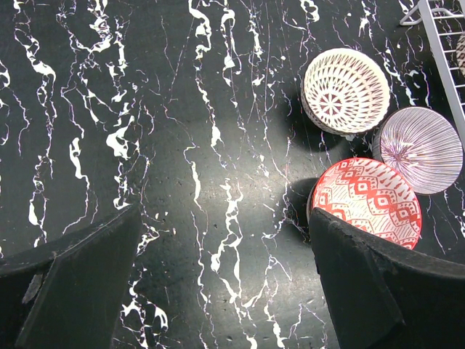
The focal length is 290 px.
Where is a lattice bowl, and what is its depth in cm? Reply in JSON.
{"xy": [344, 92], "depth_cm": 38.9}
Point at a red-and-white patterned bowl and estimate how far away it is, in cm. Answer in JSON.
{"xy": [360, 190], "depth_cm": 34.7}
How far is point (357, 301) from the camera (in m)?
0.103
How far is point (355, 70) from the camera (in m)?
0.373
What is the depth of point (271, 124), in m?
0.388
